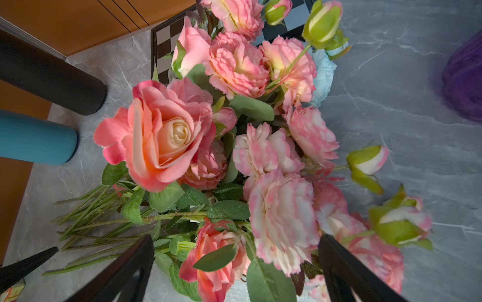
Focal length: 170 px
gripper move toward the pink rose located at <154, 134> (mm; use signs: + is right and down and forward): [-53, -46, 38]
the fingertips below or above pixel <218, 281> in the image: above
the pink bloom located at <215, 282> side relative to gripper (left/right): left
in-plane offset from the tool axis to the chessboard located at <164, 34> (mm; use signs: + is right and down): [-154, -128]
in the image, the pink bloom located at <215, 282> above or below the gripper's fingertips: below
